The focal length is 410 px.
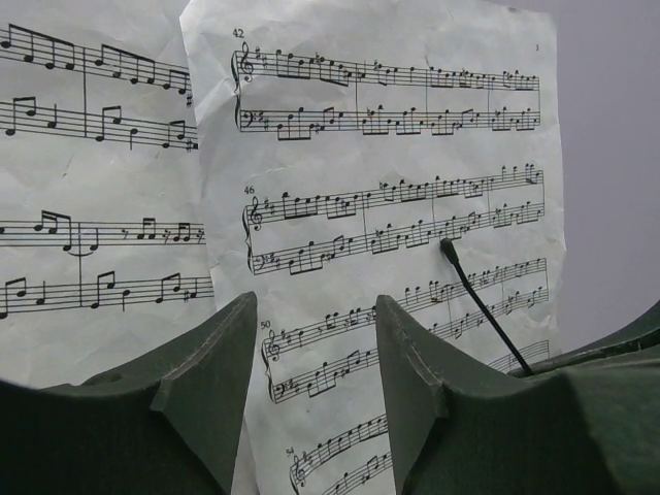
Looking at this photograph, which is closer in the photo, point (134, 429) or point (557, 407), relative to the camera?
point (557, 407)

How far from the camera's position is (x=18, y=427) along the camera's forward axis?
41 millimetres

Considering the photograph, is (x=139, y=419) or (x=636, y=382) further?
(x=139, y=419)

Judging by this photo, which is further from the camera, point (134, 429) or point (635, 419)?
point (134, 429)

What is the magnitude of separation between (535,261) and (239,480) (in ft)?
0.686

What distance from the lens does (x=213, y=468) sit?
96mm

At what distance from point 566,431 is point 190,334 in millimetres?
90

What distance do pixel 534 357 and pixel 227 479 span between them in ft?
0.706

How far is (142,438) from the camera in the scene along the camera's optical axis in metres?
0.061

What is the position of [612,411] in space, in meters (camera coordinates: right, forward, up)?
(0.022, 0.031, -0.013)

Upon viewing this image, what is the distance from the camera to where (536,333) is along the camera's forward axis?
0.846 ft

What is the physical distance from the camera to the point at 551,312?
0.873 ft

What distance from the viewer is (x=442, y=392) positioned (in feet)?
0.209

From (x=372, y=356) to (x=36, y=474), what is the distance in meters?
0.158

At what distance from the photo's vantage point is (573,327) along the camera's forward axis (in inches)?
12.14

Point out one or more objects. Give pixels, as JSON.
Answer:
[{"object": "page", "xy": [392, 155]}]

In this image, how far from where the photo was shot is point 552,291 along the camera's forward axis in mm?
265

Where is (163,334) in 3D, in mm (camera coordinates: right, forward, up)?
(-62, 146, -30)
